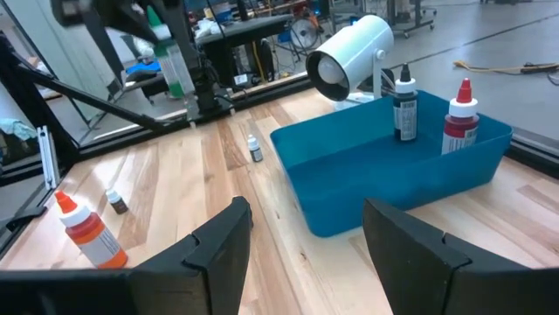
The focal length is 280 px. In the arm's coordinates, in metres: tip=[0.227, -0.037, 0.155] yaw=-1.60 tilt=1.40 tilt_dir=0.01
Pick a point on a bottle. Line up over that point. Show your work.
Bottle: pixel (88, 232)
Going straight down, the gripper lands: below the picture
Error right in the picture: about -0.253 m
Error up in the picture: about 0.146 m
Picture right, in the arm's axes = (cos(yaw), sin(yaw)) = (cos(-1.60), sin(-1.60)) = (-0.029, -1.000)
Picture up, in the arm's axes = (-sin(yaw), cos(yaw)) = (1.000, -0.029)
Move = error right * picture right + error up * picture up = -0.253 * (-0.029, -1.000) + 0.146 * (1.000, -0.029) = (0.153, 0.249) m
New position = tip + move = (0.227, -0.037) + (0.153, 0.249) = (0.380, 0.212) m
Distance to move = sqrt(0.153^2 + 0.249^2) = 0.292 m
Lined up before the move (within 0.02 m)? 0.292 >= 0.02, so no
